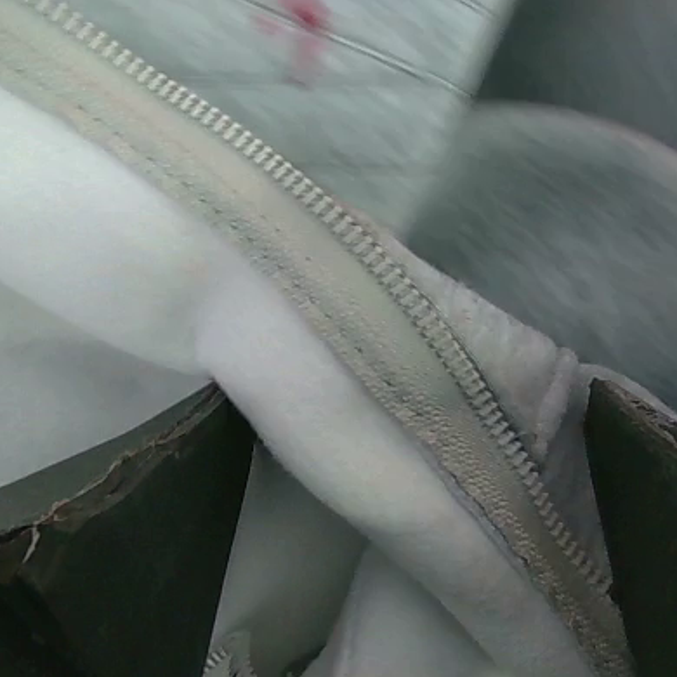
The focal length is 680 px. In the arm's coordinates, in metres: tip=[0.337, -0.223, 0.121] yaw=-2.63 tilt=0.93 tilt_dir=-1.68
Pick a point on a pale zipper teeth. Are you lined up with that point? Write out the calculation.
Pale zipper teeth: pixel (422, 313)
Spot straight below the gripper: (417, 394)
Error right in the image: about -0.021 m
Error up in the image: about 0.023 m
Image right, in the arm's axes = (cos(yaw), sin(yaw)) = (cos(-2.63), sin(-2.63)) = (-0.872, -0.490)
Image up, in the arm's axes = (-sin(yaw), cos(yaw)) = (0.490, -0.872)
Move = error right * image right + error up * image up = -0.021 * (-0.872, -0.490) + 0.023 * (0.490, -0.872) = (0.030, -0.010) m
Goal = tip + move = (0.337, -0.223) + (0.030, -0.010) = (0.367, -0.233) m
Length of the move = sqrt(0.030^2 + (-0.010)^2) = 0.032 m
Lined up (within 0.02 m)? 0.032 >= 0.02, so no
